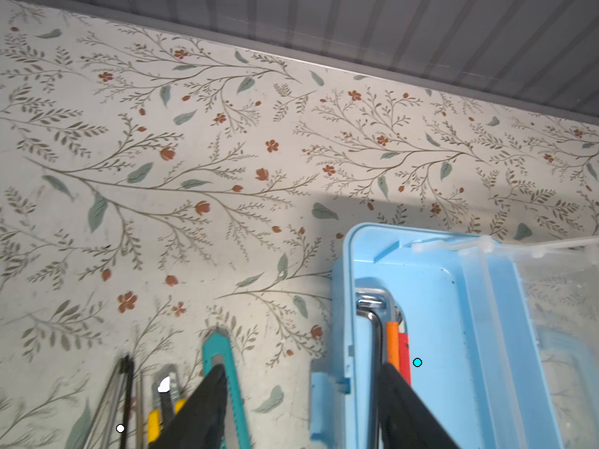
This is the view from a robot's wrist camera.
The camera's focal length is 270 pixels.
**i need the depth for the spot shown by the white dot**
8.2 inches

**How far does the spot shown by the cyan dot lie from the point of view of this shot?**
10.1 inches

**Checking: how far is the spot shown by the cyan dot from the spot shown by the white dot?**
10.2 inches

